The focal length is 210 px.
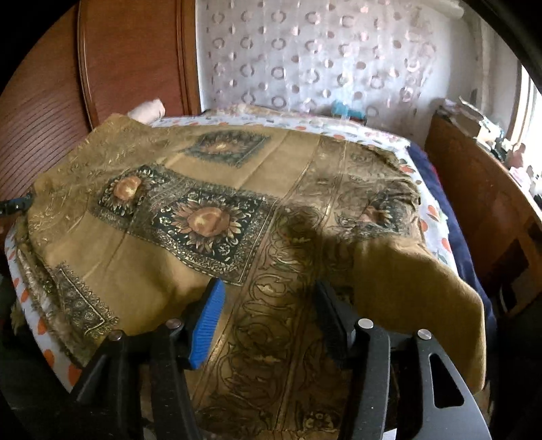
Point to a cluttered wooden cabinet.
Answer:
(474,190)

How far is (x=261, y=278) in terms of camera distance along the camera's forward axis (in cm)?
12.9

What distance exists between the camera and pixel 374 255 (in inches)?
4.49

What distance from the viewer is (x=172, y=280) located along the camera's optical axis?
0.12 metres

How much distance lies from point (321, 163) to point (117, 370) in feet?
0.82

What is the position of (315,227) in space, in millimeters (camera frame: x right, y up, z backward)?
(33, 3, -148)

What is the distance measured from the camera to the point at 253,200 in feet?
0.58

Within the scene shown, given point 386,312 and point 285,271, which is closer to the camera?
point 386,312

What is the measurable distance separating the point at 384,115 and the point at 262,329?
2138mm

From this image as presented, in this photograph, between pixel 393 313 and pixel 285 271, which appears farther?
pixel 285 271

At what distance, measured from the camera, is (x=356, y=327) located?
72 millimetres

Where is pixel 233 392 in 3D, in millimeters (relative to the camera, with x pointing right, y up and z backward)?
(-19, -82, -84)

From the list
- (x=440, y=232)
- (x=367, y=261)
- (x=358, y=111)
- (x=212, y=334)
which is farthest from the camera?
(x=358, y=111)

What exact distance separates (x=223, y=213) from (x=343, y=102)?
2023 mm

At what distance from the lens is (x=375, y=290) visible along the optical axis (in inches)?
4.18

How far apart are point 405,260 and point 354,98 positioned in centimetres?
204.9

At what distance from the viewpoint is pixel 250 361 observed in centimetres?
9.6

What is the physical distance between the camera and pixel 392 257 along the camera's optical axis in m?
0.11
